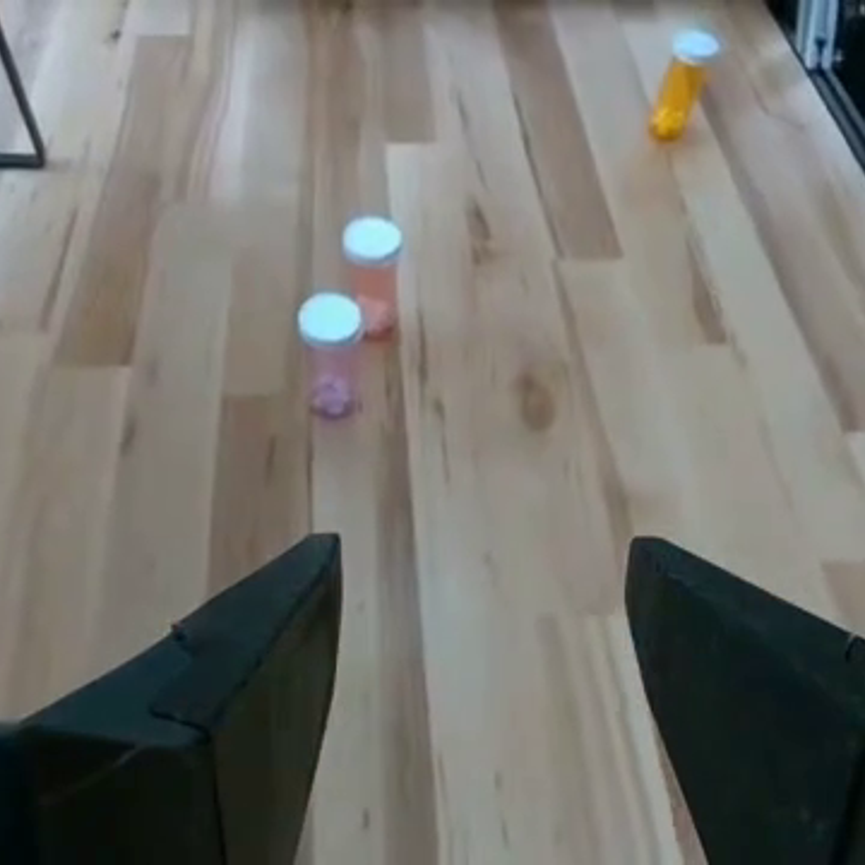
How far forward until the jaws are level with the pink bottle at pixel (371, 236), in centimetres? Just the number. 26.6
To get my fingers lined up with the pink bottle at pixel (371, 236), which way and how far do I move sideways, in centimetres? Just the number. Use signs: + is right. -3.7
